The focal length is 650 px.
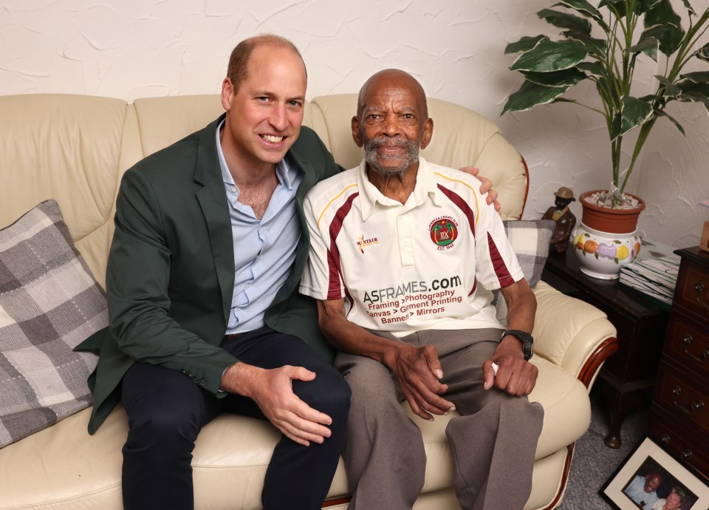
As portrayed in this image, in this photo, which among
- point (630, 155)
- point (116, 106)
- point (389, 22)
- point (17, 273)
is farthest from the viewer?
point (630, 155)

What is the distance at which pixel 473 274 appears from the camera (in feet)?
5.91

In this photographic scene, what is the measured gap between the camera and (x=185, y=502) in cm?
138

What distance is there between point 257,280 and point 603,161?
1.82 meters

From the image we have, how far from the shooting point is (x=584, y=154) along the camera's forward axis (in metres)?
2.82

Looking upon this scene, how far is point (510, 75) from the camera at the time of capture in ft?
8.50

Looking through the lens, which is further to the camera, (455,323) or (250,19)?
(250,19)

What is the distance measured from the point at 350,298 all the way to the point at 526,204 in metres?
1.33

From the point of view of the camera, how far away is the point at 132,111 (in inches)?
79.0

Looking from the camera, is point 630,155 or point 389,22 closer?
point 389,22

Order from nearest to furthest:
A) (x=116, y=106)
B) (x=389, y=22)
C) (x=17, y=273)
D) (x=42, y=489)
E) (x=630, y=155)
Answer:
(x=42, y=489) < (x=17, y=273) < (x=116, y=106) < (x=389, y=22) < (x=630, y=155)

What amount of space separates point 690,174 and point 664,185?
0.48 feet

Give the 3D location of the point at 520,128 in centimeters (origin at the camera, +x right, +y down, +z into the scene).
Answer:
(68, -52, 269)

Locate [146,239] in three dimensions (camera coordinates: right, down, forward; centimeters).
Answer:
(-48, -4, 152)

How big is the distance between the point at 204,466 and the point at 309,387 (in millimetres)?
287

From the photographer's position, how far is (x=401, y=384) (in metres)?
1.57

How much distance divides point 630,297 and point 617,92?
2.24ft

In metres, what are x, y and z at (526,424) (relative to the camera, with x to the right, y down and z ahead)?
(0.39, 0.39, 1.49)

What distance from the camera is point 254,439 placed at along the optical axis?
1505mm

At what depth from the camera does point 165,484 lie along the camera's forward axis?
1.35m

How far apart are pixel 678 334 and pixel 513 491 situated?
84cm

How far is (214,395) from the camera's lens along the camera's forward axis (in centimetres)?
154
